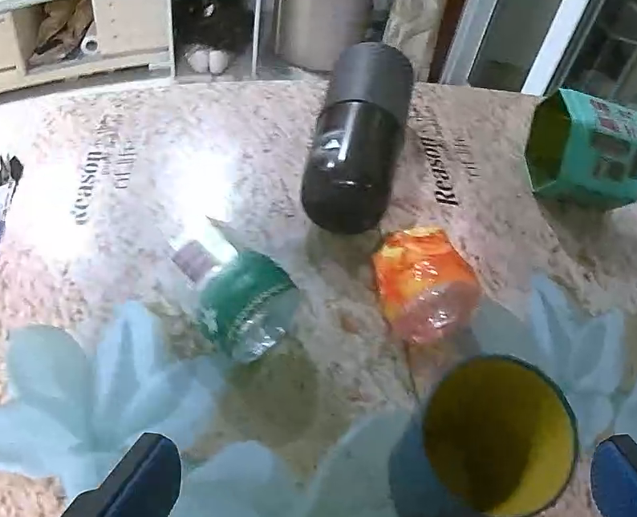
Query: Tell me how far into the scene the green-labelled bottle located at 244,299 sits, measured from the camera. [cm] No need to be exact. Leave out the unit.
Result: 27
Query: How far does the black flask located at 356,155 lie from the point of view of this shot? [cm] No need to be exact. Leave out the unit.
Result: 34
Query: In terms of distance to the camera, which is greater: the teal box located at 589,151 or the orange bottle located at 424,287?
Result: teal box
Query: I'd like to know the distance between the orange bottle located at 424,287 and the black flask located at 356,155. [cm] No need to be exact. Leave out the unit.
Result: 11
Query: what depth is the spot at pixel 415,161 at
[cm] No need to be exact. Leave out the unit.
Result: 44
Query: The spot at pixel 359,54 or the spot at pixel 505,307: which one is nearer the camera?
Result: spot at pixel 505,307
